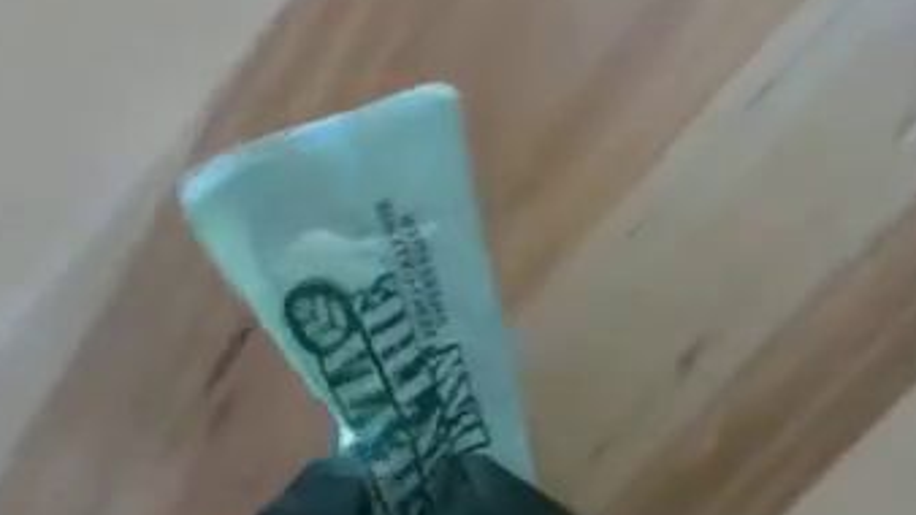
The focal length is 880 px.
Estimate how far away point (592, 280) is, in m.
0.102
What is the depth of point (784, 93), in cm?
9.8
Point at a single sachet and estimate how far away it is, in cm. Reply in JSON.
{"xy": [369, 313], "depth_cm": 9.6}
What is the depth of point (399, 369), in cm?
9.9
